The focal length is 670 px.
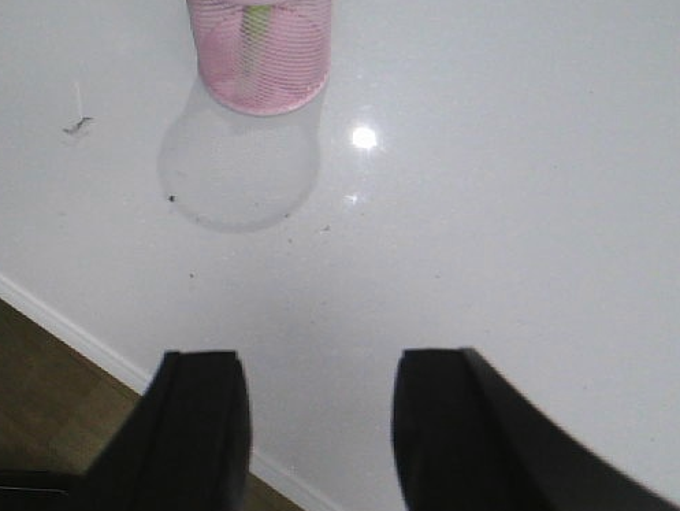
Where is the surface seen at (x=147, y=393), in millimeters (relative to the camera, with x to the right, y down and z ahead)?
(-28, 20, 100)

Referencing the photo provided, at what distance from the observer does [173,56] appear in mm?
410

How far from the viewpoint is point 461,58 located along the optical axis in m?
0.42

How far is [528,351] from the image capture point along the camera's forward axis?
1.153ft

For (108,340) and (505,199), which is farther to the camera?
(505,199)

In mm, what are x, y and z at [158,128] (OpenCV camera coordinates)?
(-108, -75, 390)

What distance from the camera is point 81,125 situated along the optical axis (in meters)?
0.39

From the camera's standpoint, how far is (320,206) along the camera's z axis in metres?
0.38

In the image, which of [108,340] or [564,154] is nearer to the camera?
[108,340]

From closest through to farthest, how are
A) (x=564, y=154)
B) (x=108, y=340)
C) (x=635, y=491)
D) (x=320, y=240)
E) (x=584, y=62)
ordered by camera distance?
1. (x=635, y=491)
2. (x=108, y=340)
3. (x=320, y=240)
4. (x=564, y=154)
5. (x=584, y=62)

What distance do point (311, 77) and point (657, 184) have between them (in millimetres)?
206

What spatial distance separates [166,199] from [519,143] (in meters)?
0.21

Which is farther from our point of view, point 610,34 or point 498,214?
point 610,34

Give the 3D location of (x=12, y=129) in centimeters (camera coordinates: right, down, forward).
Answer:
(-19.2, -7.4, 38.5)

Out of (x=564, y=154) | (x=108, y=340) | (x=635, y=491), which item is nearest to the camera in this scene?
(x=635, y=491)

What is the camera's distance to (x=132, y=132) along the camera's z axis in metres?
0.39

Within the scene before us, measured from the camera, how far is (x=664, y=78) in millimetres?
422

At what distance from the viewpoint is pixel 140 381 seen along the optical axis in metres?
0.33

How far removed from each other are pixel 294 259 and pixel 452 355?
0.844 ft

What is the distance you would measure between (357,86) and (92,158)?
0.535 feet

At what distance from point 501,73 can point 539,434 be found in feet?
1.20

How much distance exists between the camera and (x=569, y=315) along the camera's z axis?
360 millimetres

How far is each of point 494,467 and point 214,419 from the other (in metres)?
0.04
